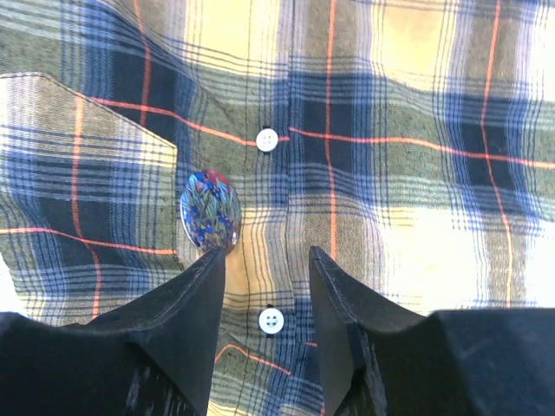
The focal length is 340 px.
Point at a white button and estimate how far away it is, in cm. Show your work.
Pixel: (266, 139)
Endpoints: (267, 128), (267, 152)
Span in pixels = 152 - 128 = 24 px
True span ≈ 1.3 cm
Distance from the camera = focal length · true span / span in pixels = 340 · 1.3 / 24 = 18.4 cm
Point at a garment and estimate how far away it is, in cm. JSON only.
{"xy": [409, 108], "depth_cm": 19.8}
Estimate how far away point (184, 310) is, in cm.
8.6
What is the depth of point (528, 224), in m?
0.191
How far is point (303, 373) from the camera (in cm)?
17.6
